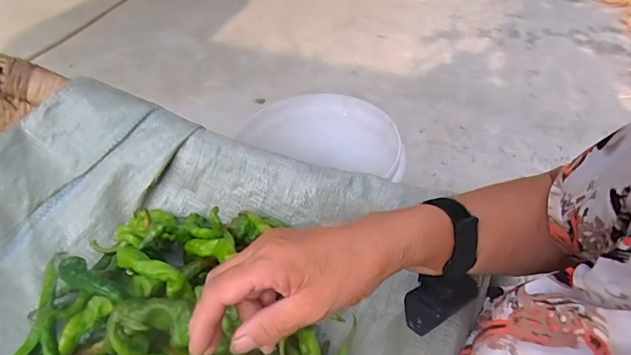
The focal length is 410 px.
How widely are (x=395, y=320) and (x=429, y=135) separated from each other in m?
1.050

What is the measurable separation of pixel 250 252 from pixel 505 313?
7.02 inches

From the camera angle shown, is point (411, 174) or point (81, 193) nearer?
point (81, 193)

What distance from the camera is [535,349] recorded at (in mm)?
232

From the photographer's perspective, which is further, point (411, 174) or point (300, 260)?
point (411, 174)

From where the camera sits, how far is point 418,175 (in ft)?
4.122

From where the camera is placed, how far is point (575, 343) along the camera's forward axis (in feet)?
0.740

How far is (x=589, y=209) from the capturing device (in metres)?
0.286

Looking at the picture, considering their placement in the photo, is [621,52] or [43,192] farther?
[621,52]

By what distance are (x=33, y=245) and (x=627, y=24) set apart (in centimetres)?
281.1

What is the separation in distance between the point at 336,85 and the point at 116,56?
2.719ft

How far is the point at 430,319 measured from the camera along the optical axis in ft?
1.073

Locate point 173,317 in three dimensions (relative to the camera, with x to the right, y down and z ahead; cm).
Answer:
(-11.4, 11.2, 32.8)

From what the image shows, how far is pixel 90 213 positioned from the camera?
455 millimetres

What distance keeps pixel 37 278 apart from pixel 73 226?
0.062m

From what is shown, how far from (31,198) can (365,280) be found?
0.381 meters

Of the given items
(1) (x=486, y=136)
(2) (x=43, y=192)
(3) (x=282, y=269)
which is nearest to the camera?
(3) (x=282, y=269)

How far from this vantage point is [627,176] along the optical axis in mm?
260

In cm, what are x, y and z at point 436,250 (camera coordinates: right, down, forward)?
(8.8, 5.3, 29.8)

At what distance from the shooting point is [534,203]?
0.343m

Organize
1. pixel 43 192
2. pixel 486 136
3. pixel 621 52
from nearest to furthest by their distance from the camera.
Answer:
pixel 43 192 → pixel 486 136 → pixel 621 52

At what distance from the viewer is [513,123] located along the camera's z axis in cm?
146.7

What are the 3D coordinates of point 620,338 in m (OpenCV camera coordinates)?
(0.150, 0.079, 0.201)
